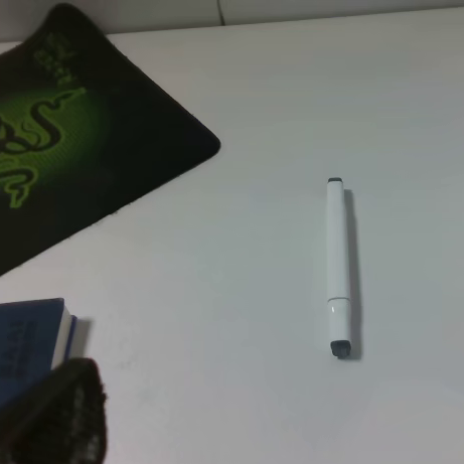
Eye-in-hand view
Point to the pen, then give the depth in millimeters. (Use 'null' if it's out of view.)
335,266, 436 mm
Do you see a notebook anywhere?
Yep.
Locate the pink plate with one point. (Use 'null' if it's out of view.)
null
